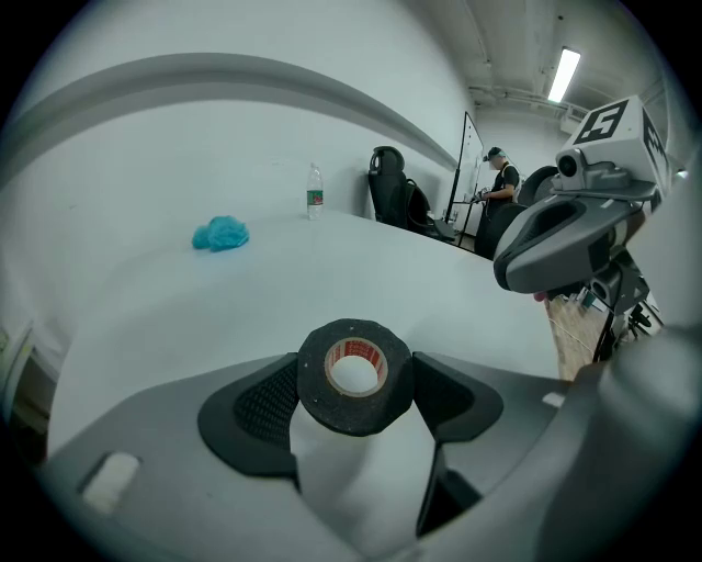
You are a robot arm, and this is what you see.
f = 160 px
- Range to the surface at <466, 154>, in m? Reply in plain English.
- 1.201 m from the camera.
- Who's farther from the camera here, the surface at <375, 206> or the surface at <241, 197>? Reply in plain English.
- The surface at <375, 206> is further.
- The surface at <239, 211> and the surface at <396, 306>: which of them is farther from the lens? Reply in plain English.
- I think the surface at <239, 211>.
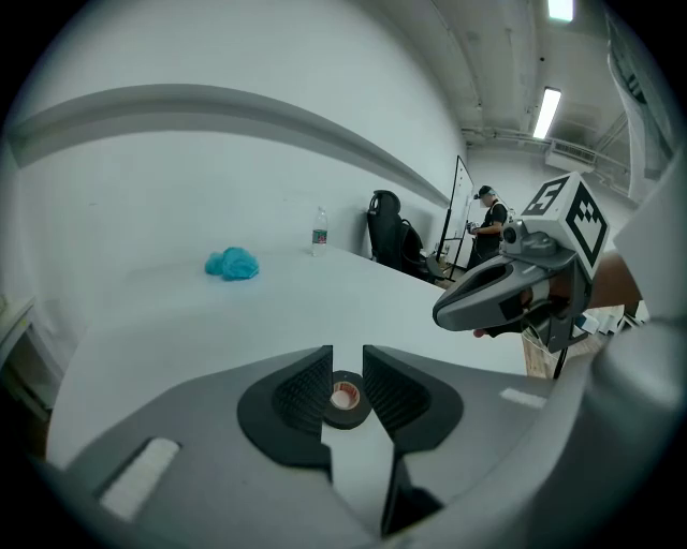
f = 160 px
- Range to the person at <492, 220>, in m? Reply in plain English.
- 1.517 m from the camera.
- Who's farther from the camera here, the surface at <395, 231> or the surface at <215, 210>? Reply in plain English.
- The surface at <395, 231> is further.
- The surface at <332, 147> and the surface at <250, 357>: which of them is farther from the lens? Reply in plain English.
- I think the surface at <332, 147>.
